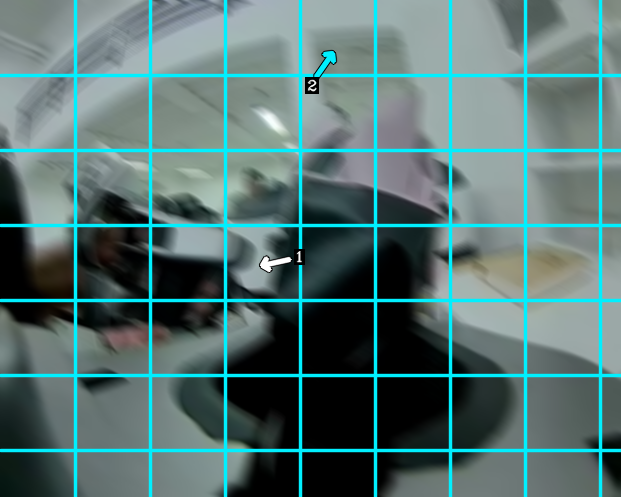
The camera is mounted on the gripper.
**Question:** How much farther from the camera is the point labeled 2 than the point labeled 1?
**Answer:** 31.8 inches

